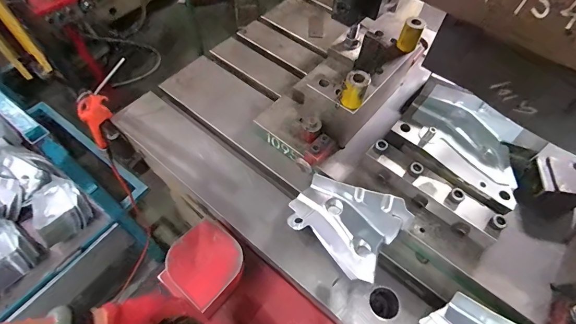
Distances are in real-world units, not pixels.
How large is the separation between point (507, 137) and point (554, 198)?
0.429ft

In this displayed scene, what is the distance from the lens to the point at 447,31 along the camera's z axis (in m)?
0.393

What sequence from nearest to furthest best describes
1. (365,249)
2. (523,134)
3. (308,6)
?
(365,249) < (523,134) < (308,6)

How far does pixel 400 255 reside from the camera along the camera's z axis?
0.589 metres

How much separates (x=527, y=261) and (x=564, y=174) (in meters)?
0.173

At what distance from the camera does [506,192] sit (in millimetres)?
543

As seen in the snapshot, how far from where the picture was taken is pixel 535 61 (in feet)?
1.153

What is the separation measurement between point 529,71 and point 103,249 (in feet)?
3.492

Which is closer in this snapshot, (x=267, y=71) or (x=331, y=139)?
(x=331, y=139)

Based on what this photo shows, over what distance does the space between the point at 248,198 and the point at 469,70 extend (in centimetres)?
44.1

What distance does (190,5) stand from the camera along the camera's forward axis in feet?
6.689

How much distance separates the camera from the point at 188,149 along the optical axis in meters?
0.699

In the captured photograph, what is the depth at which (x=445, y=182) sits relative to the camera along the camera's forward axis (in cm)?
56.5

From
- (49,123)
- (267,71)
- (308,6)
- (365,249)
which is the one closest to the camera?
(365,249)

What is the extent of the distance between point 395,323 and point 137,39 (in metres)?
2.165

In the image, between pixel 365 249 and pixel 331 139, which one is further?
pixel 331 139

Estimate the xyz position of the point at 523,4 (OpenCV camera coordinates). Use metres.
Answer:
(0.213, -0.142, 0.283)

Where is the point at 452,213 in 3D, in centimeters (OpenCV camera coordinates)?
(28.4, 8.9, 54.1)

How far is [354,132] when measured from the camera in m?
0.657

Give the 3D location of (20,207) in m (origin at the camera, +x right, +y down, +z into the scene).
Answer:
(-0.733, 0.125, 0.856)

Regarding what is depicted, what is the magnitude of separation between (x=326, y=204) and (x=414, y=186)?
0.527 feet

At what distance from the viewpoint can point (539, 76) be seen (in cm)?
36.0

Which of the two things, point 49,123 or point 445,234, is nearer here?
point 445,234
